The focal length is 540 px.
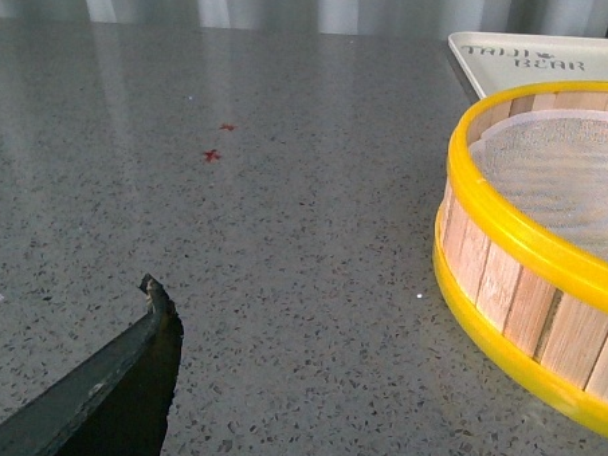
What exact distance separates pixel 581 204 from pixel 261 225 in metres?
0.175

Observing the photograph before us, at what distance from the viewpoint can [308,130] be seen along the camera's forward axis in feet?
1.363

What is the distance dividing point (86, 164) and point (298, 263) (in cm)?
18.0

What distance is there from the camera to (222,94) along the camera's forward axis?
1.577ft

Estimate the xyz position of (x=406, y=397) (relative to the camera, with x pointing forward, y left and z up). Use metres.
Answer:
(0.209, -0.040, -0.066)

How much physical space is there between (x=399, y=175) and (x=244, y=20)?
403 mm

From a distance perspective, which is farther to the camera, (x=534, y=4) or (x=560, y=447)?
(x=534, y=4)

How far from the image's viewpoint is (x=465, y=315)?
232mm

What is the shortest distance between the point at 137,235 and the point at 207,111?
0.577 feet

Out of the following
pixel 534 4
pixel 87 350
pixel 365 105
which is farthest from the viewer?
pixel 534 4

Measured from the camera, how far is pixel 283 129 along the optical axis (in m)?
0.418

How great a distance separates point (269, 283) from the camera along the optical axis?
265mm

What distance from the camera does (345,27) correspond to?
65.5 centimetres

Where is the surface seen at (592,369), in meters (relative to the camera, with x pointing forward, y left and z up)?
(0.183, -0.103, -0.051)

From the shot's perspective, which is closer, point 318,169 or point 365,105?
point 318,169

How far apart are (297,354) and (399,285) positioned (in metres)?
0.067

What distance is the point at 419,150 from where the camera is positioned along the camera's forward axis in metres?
0.387

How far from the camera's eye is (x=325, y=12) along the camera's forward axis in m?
0.650

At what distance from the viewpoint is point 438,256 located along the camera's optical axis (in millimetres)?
258

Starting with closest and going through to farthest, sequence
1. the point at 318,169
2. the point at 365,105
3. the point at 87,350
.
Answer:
the point at 87,350, the point at 318,169, the point at 365,105

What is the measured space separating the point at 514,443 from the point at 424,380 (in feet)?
0.134

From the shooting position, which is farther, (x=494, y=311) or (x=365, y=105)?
(x=365, y=105)

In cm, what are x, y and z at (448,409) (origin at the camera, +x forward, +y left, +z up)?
(20.4, -5.6, -7.0)
